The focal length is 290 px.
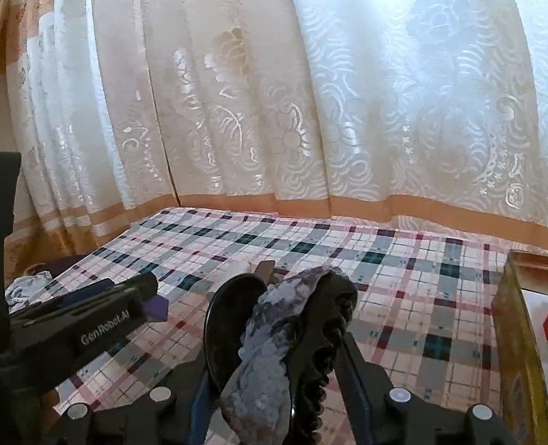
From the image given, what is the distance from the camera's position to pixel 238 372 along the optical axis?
0.267 feet

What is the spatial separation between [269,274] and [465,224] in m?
0.251

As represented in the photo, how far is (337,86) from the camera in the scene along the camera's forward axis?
0.298 metres

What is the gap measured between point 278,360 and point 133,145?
1.824ft

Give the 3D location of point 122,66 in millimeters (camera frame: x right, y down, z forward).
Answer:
(-284, -310, 439)

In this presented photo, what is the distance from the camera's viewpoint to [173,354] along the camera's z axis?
206 millimetres

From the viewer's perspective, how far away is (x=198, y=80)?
1.329 feet

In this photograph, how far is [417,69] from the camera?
278mm

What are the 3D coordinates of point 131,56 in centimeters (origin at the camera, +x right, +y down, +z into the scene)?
(-26.1, -32.1, 43.0)

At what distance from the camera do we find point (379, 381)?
0.073 m

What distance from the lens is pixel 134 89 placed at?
46.0 cm

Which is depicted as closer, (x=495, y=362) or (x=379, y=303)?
(x=495, y=362)

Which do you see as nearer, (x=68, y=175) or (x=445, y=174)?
(x=445, y=174)

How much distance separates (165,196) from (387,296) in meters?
0.480

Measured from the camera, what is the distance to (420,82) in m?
0.282

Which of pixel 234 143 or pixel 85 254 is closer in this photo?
pixel 234 143

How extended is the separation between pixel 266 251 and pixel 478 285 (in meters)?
0.238
